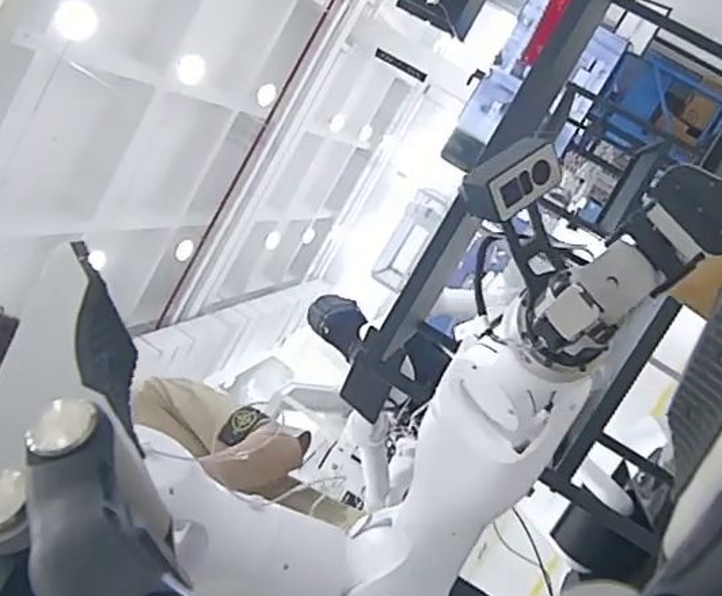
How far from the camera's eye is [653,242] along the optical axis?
387mm

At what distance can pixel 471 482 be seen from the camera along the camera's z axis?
57.2 centimetres

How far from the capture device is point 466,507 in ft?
1.907

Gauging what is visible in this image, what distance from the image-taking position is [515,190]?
0.433m

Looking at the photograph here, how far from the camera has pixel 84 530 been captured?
0.083 meters

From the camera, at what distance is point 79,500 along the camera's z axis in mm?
86

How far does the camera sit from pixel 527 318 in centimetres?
46.8
